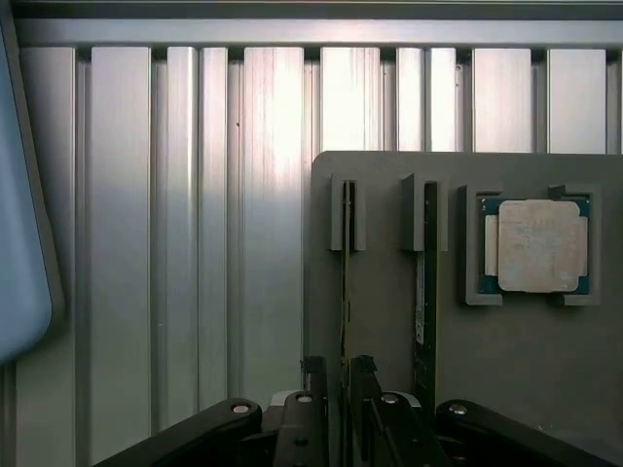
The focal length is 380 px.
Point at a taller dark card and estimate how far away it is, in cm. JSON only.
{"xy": [428, 282], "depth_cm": 17.1}
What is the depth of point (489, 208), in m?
0.180
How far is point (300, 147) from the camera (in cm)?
19.9
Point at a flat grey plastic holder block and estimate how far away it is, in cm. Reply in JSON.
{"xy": [389, 332], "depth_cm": 19.1}
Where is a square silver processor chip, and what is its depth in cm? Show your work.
Location: (535, 246)
Edge pixels: (542, 292), (543, 200)
Apparent size = sqrt((543 - 542)^2 + (292 - 200)^2) = 92 px
Actual size ≈ 4.3 cm
Depth = focal length * actual size / apparent size = 380 * 4.3 / 92 = 17.8 cm
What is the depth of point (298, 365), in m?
0.196
